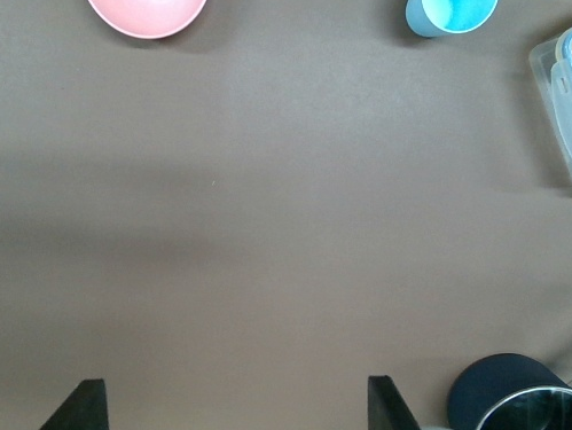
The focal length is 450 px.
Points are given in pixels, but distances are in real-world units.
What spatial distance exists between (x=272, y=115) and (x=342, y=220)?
0.511 ft

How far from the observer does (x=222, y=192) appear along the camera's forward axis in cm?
54.3

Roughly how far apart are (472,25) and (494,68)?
9.6cm

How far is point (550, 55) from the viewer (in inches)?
19.98

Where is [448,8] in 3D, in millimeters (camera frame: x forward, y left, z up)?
(507, -183, 233)

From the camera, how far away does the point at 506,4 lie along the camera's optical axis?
51.7cm

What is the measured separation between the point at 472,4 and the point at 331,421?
1.812 feet

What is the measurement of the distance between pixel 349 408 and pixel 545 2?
56.6cm

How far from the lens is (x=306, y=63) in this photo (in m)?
0.516

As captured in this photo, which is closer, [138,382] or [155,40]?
[155,40]

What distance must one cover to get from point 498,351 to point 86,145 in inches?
23.69

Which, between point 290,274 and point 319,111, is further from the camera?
point 290,274

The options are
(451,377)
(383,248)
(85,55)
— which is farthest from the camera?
(451,377)

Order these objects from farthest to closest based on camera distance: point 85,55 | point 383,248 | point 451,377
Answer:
point 451,377 → point 383,248 → point 85,55

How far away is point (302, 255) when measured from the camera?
22.31 inches

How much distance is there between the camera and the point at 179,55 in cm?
50.6

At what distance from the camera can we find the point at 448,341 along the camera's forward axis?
606 mm

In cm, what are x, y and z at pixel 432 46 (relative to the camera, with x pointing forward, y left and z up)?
(52.2, -17.0, 19.5)

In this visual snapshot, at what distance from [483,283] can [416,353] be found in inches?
5.08

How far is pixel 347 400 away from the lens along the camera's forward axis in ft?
2.027

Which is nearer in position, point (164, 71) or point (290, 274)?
point (164, 71)

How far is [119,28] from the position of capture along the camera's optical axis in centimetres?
46.1

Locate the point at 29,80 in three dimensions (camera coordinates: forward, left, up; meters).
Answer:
(0.501, 0.298, 0.155)
